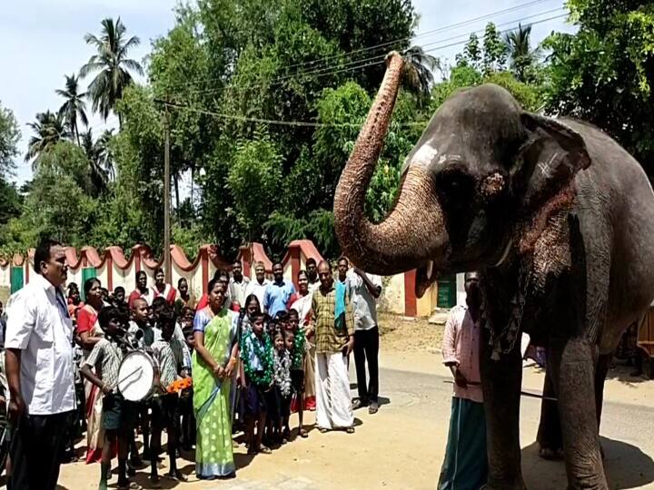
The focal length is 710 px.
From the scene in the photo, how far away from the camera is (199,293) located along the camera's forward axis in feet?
60.0

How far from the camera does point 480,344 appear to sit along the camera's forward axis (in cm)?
436

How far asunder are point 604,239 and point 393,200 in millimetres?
1454

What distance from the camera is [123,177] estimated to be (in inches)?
1003

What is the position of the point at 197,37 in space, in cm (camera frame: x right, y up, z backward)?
(-451, 724, -2484)

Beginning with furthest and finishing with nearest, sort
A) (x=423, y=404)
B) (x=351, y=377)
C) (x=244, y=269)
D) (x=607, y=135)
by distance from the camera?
(x=244, y=269), (x=351, y=377), (x=423, y=404), (x=607, y=135)

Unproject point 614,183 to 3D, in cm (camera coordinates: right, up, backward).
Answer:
(176, 37, -436)

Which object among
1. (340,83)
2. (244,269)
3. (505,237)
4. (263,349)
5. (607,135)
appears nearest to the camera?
(505,237)

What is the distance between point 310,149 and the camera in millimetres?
20984

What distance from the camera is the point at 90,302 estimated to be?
7539 millimetres

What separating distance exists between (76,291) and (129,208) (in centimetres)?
1760

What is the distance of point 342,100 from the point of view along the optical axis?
58.5 ft

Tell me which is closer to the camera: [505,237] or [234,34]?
[505,237]

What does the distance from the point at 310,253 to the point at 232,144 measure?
735cm

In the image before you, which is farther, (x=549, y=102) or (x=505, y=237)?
(x=549, y=102)

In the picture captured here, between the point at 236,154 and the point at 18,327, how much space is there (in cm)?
1633

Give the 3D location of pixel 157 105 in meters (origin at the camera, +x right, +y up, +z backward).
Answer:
(-5.72, 4.71, -24.06)

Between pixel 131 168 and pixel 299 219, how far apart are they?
7.80 meters

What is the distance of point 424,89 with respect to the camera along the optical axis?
25.1 m

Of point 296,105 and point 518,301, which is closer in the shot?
point 518,301

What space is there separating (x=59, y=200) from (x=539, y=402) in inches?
1038

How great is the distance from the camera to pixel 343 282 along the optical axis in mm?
7984

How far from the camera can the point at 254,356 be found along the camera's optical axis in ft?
21.3
